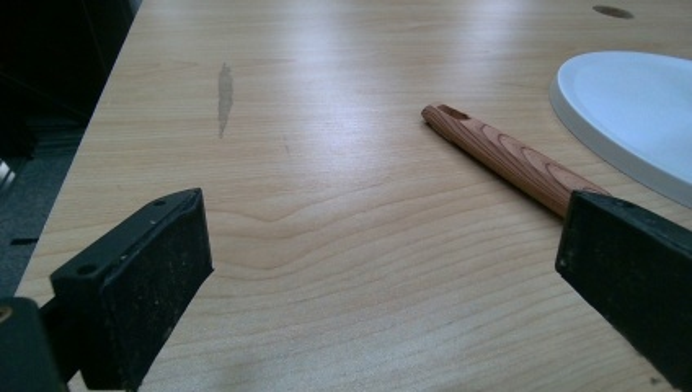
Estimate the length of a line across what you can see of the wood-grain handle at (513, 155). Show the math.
Real size ≈ 2.1 cm
Opposite edges: (501, 176), (521, 142)
Size in the image = √((521 − 501)² + (176 − 142)²) = 39 px
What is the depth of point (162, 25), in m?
0.302
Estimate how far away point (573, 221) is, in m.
0.087
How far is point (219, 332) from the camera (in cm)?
12.1
